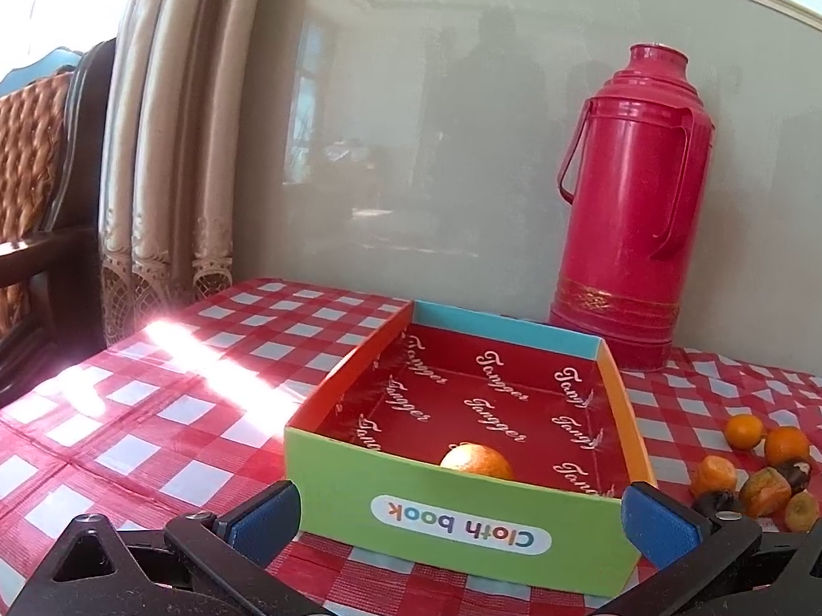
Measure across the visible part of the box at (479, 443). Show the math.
Physical span ≈ 17.0 cm
Edges: (300, 405), (654, 480)
Apparent span = sqrt((654 - 300)^2 + (480 - 405)^2) = 362 px
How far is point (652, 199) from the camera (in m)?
0.45
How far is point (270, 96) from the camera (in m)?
0.61
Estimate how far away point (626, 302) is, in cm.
49.3
